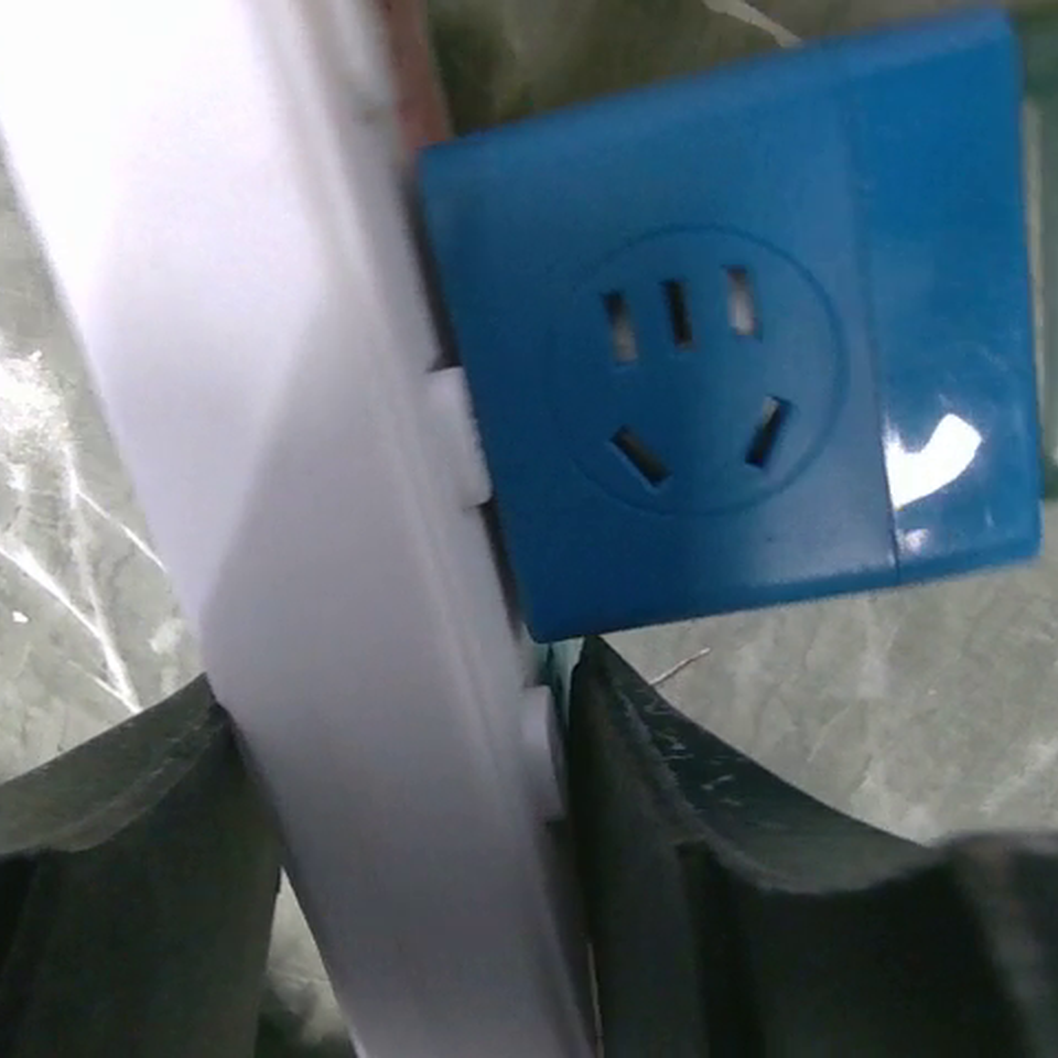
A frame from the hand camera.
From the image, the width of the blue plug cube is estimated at 2.2 inches.
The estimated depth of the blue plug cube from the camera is 3.7 inches.
